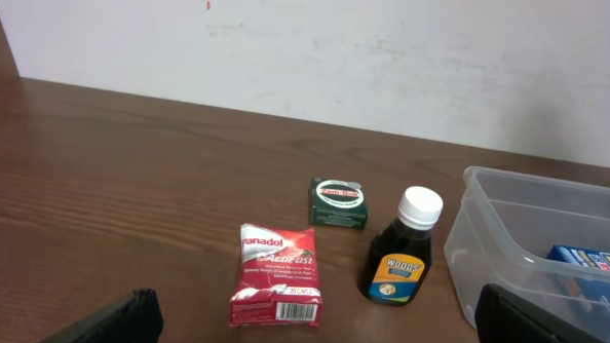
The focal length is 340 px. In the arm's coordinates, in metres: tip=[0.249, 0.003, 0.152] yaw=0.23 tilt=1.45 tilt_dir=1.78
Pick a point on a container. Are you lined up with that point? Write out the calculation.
Container: at (526, 212)
Going straight down, the gripper lands: below the picture
Gap right in the picture ~ 0.243 m
Gap up in the picture ~ 0.213 m
Picture right, in the arm's axes = (cos(yaw), sin(yaw)) = (cos(0.23), sin(0.23)) = (0.974, 0.228)
Picture up, in the arm's axes = (-sin(yaw), cos(yaw)) = (-0.228, 0.974)
Move = gap right * picture right + gap up * picture up = 0.243 * (0.974, 0.228) + 0.213 * (-0.228, 0.974) = (0.188, 0.263) m
Goal = tip + move = (0.249, 0.003) + (0.188, 0.263) = (0.437, 0.266) m
Length of the move = sqrt(0.188**2 + 0.263**2) = 0.323 m
Lined up (within 0.02 m)? 0.323 >= 0.02, so no
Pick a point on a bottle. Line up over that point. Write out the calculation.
Bottle: at (397, 263)
Going straight down, the gripper lands: below the picture
Gap right in the picture ~ 0.087 m
Gap up in the picture ~ 0.127 m
Picture right, in the arm's axes = (cos(yaw), sin(yaw)) = (cos(0.23), sin(0.23)) = (0.974, 0.228)
Picture up, in the arm's axes = (-sin(yaw), cos(yaw)) = (-0.228, 0.974)
Move = gap right * picture right + gap up * picture up = 0.087 * (0.974, 0.228) + 0.127 * (-0.228, 0.974) = (0.056, 0.144) m
Goal = tip + move = (0.249, 0.003) + (0.056, 0.144) = (0.305, 0.147) m
Length of the move = sqrt(0.056**2 + 0.144**2) = 0.155 m
Lined up to begin with (within 0.02 m)? 0.155 >= 0.02, so no
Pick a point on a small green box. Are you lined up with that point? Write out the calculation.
Small green box: at (339, 206)
Going straight down, the gripper lands: below the picture
Gap right in the picture ~ 0.052 m
Gap up in the picture ~ 0.232 m
Picture right, in the arm's axes = (cos(yaw), sin(yaw)) = (cos(0.23), sin(0.23)) = (0.974, 0.228)
Picture up, in the arm's axes = (-sin(yaw), cos(yaw)) = (-0.228, 0.974)
Move = gap right * picture right + gap up * picture up = 0.052 * (0.974, 0.228) + 0.232 * (-0.228, 0.974) = (-0.002, 0.238) m
Goal = tip + move = (0.249, 0.003) + (-0.002, 0.238) = (0.247, 0.241) m
Length of the move = sqrt((-0.002)**2 + 0.238**2) = 0.238 m
Lined up (within 0.02 m)? 0.238 >= 0.02, so no
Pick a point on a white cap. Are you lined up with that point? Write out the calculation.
White cap: at (421, 204)
Going straight down, the gripper lands: below the picture
Gap right in the picture ~ 0.088 m
Gap up in the picture ~ 0.132 m
Picture right, in the arm's axes = (cos(yaw), sin(yaw)) = (cos(0.23), sin(0.23)) = (0.974, 0.228)
Picture up, in the arm's axes = (-sin(yaw), cos(yaw)) = (-0.228, 0.974)
Move = gap right * picture right + gap up * picture up = 0.088 * (0.974, 0.228) + 0.132 * (-0.228, 0.974) = (0.056, 0.149) m
Goal = tip + move = (0.249, 0.003) + (0.056, 0.149) = (0.305, 0.152) m
Length of the move = sqrt(0.056**2 + 0.149**2) = 0.159 m
Lined up (within 0.02 m)? 0.159 >= 0.02, so no
